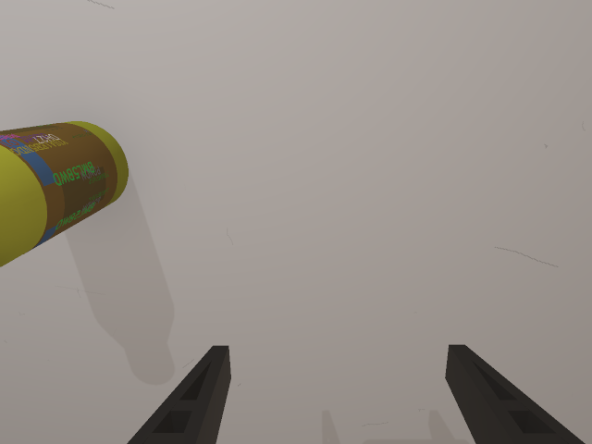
- camera range to the surface at (187, 123) (meters): 0.239
- further back: the surface at (182, 90) or the bottle at pixel (55, 181): surface at (182, 90)
- straight-line distance the surface at (182, 90) to the bottle at pixel (55, 181) (meters): 0.090
- camera-to-surface at (145, 290) distance (meters): 0.277
- the surface at (337, 142) depth estimate (meters): 0.239
- measured depth of the surface at (411, 360) (meters): 0.286
